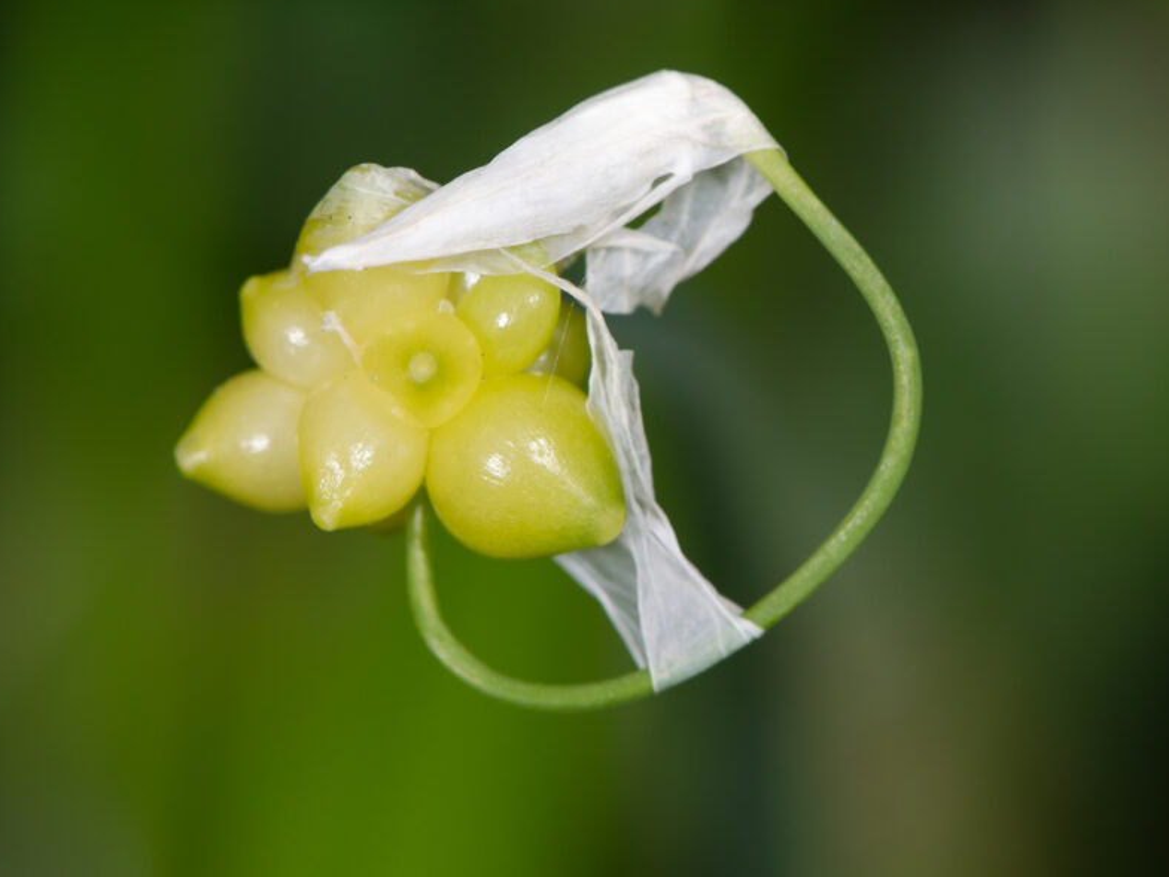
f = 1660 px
Question: Depth to the stem curving loop at [806, 571], please. A rough figure will do.
Answer: Roughly 4 centimetres from the viewpoint.

Question: The bulbil cluster at [410, 396] — how wide is it in reality? A rough figure will do.
Answer: It's about 1 centimetre across.

Question: camera to the dried papery sheath at [626, 273] distance pls
A rough figure will do.
Answer: The camera is 5 centimetres from the dried papery sheath at [626, 273].

Question: Does the stem curving loop at [806, 571] measure wider than 3.3 centimetres across? (Y/N)
Answer: N

Question: Tell me the width of the dried papery sheath at [626, 273] in the real world. A rough figure will do.
Answer: roughly 1 centimetre

Question: Estimate depth: the bulbil cluster at [410, 396]. A rough figure will do.
Answer: Its depth is about 4 centimetres.

